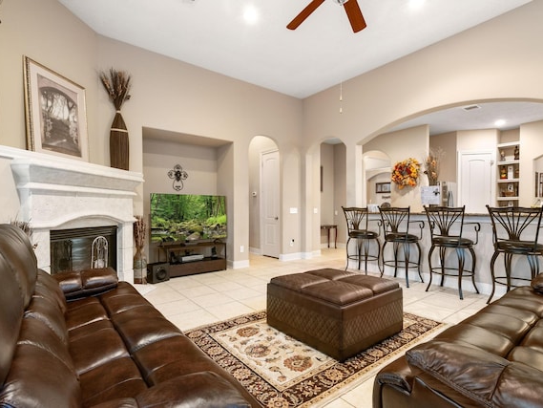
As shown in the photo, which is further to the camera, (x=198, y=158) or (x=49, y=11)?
(x=198, y=158)

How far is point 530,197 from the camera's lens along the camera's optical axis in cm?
663

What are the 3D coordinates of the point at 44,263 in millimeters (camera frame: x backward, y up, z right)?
(-2844, -578, -2216)

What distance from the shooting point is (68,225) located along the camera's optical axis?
3158 millimetres

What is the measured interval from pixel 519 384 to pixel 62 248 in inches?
155

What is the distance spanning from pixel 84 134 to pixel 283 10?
115 inches

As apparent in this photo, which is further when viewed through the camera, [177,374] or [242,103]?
[242,103]

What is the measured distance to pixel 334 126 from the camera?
570 centimetres

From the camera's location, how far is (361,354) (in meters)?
2.22

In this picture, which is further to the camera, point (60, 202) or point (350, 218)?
point (350, 218)

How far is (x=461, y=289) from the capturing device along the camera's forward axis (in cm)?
372

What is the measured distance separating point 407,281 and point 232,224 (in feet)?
9.99

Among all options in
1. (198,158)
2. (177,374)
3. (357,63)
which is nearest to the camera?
(177,374)

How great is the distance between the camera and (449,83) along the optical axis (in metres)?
4.09

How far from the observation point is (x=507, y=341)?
1.41 meters

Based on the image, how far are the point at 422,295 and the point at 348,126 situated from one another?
123 inches

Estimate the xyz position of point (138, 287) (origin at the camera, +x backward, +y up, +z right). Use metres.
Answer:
(-4.06, -1.16, -1.85)

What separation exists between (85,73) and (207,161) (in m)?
2.48

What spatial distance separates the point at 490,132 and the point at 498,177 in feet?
3.75

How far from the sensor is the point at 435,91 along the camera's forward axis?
13.9 feet

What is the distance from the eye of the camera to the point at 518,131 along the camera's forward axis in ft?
23.2

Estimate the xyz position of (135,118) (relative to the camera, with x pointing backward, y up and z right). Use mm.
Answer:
(-4375, 1288, -2048)

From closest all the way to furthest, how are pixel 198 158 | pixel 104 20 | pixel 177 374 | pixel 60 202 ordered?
pixel 177 374 < pixel 60 202 < pixel 104 20 < pixel 198 158
